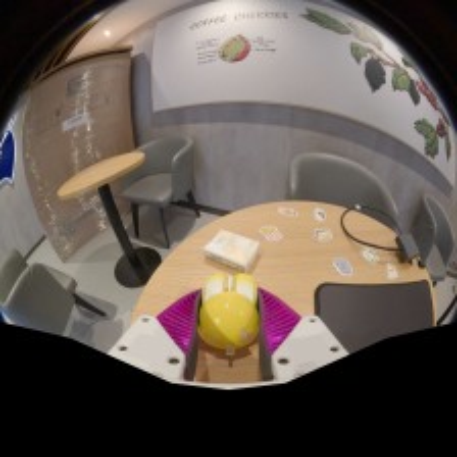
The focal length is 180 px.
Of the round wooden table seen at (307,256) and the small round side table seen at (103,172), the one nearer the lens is the round wooden table.
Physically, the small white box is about 7.1 centimetres in length.
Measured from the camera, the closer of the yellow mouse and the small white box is the yellow mouse.
